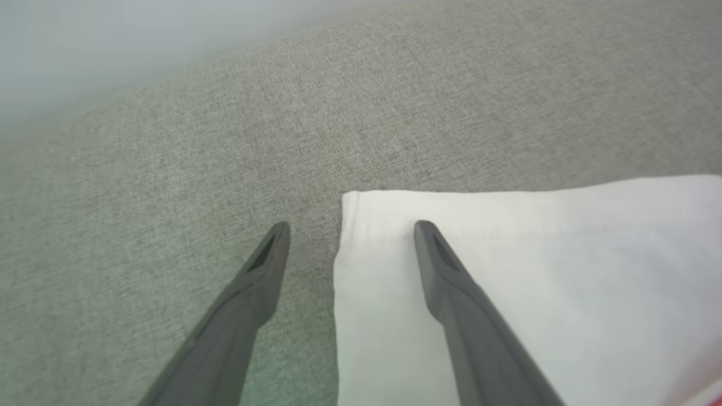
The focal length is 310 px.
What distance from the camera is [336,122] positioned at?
0.132 metres

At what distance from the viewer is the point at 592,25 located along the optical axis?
16.8cm

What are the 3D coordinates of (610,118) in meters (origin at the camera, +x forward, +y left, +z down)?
(0.138, -0.112, -0.038)

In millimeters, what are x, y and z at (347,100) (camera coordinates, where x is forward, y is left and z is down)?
(137, 6, -45)

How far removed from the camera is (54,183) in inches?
4.54

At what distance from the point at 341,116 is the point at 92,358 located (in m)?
0.126

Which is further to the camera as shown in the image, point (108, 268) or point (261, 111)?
point (261, 111)

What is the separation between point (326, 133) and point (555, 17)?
0.478 ft

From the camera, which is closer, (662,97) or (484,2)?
(662,97)

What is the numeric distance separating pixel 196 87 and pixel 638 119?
7.95 inches

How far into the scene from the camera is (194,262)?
10.3 centimetres

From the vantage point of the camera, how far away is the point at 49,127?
130mm

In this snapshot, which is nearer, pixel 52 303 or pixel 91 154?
pixel 52 303

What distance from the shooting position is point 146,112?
0.436 ft

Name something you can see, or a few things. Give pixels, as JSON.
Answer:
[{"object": "white sleeve", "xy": [530, 284]}]

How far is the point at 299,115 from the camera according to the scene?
0.133 metres

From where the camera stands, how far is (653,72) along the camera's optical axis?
6.03 inches

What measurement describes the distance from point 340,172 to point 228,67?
81mm
